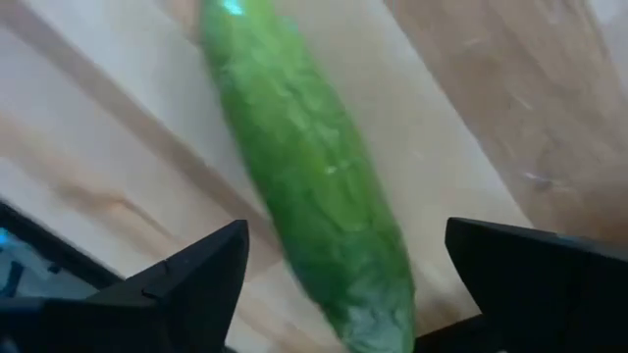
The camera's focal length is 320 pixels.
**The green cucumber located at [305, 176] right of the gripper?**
no

